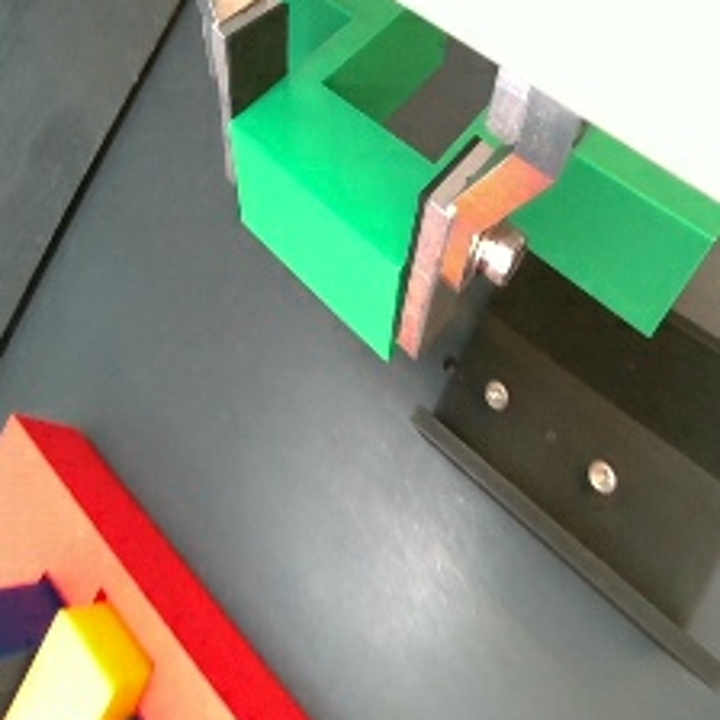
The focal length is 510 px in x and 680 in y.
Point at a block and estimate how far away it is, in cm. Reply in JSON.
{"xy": [91, 676], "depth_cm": 20.4}
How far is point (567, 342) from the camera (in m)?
0.229
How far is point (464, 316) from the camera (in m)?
0.262
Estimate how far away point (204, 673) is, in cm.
22.0
